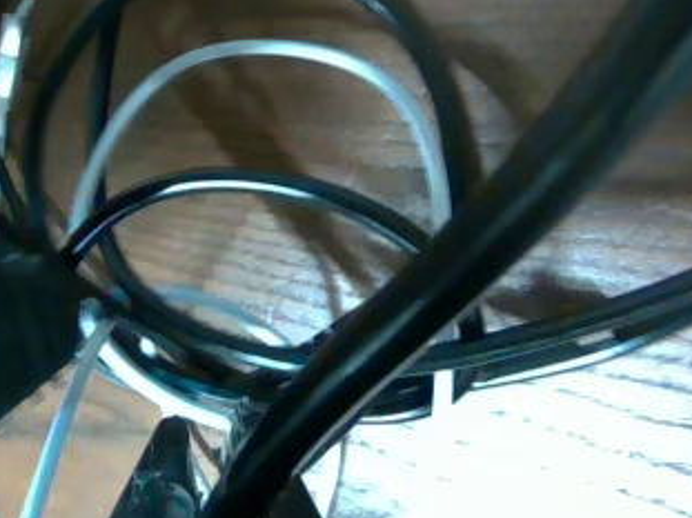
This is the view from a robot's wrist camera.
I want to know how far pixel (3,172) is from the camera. 19.4 centimetres
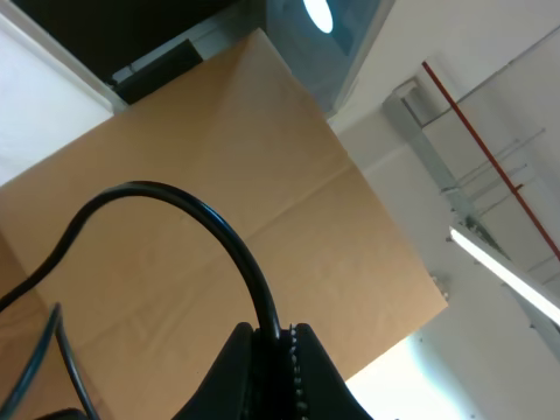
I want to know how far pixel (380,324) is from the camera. 87.4 centimetres
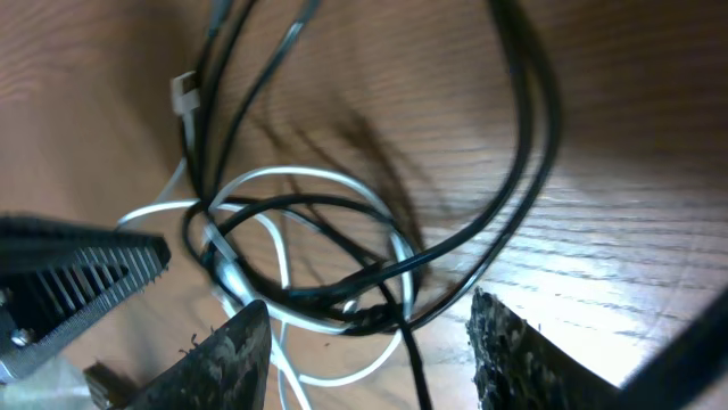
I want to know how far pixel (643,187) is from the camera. 11.2 centimetres
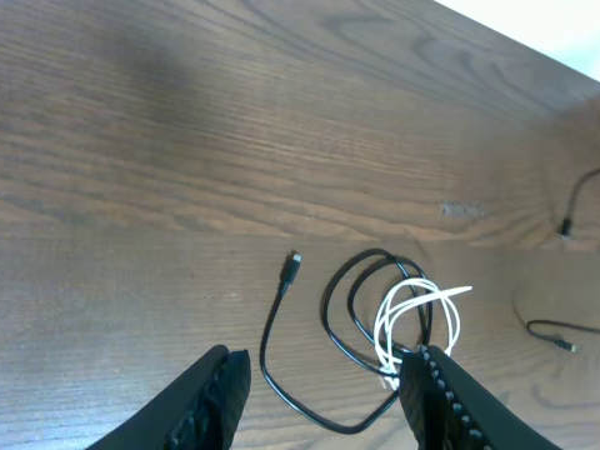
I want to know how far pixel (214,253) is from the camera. 34.3 centimetres
